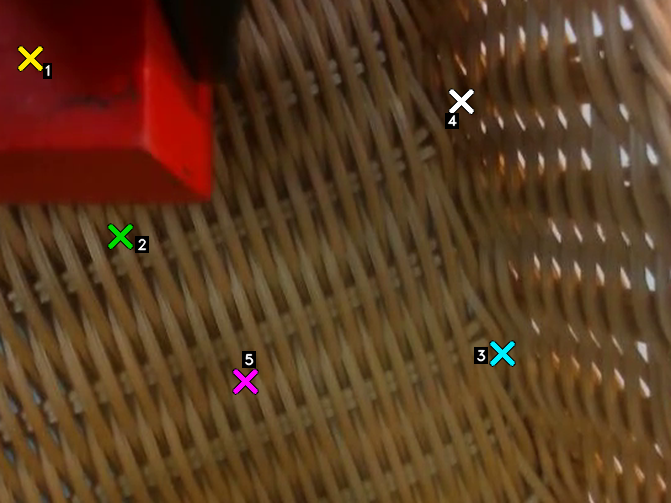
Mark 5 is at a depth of 0.172 m.
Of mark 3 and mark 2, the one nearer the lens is mark 2.
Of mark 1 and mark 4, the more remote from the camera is mark 4.
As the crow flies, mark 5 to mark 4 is 0.078 m.
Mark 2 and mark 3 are 0.093 m apart.
